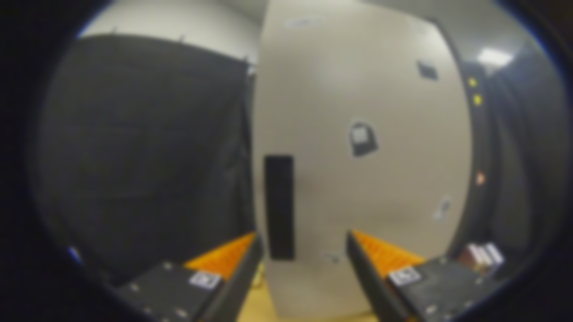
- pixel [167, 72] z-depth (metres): 0.793
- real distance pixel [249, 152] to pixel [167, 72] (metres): 0.800
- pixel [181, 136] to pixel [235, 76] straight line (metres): 0.643
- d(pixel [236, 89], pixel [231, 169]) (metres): 0.643
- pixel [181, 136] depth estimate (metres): 0.911
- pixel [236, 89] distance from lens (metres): 1.187
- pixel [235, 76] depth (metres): 1.176
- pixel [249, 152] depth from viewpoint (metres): 1.142
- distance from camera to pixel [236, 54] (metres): 1.213
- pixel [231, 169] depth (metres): 1.120
